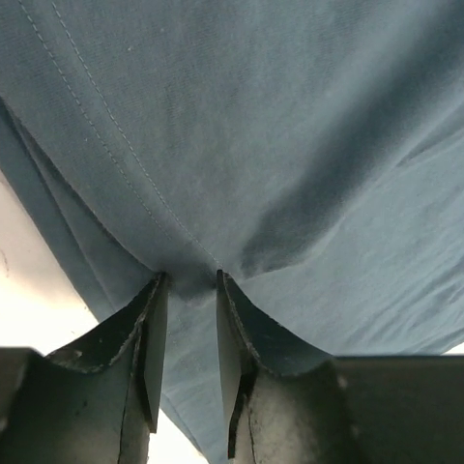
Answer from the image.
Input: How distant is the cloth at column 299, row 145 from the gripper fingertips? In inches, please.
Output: 2.5
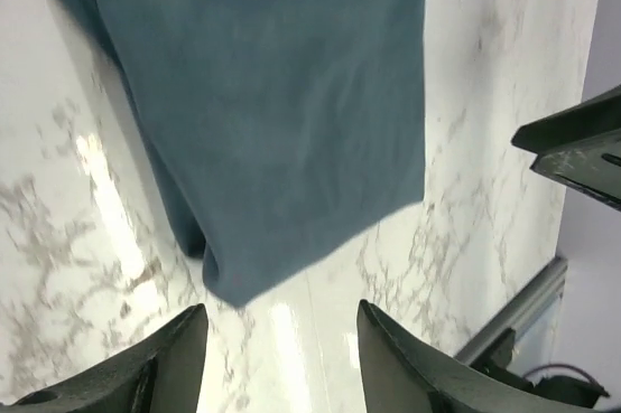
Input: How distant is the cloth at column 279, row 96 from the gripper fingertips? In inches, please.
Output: 5.2
